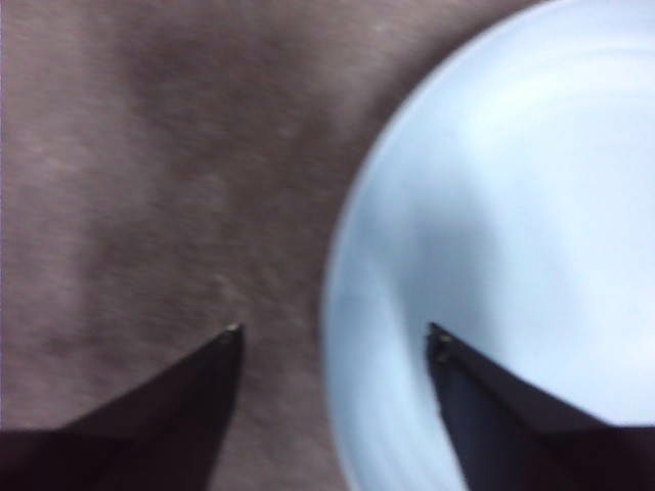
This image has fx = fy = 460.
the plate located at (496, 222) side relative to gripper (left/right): right
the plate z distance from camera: 15 cm
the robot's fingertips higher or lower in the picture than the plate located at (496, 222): lower
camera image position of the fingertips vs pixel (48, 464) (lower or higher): higher
